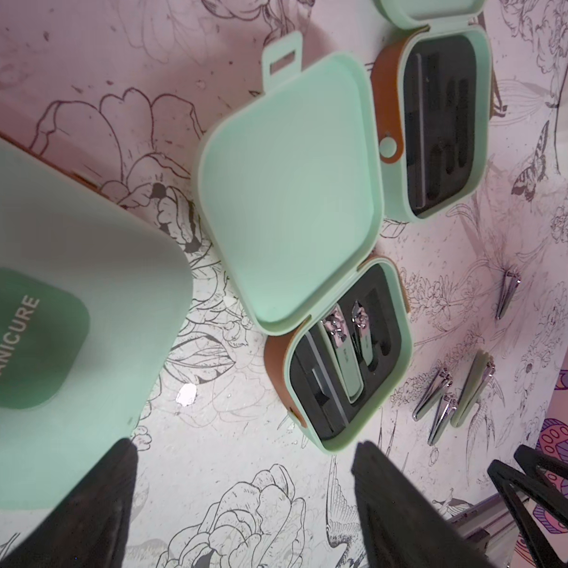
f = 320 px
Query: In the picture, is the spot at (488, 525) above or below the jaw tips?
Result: In the picture, the spot at (488, 525) is below the jaw tips.
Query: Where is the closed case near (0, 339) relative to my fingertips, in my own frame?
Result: To get to the closed case near (0, 339): 0.077m left, 0.027m up and 0.019m forward.
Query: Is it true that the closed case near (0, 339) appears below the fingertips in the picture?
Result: No.
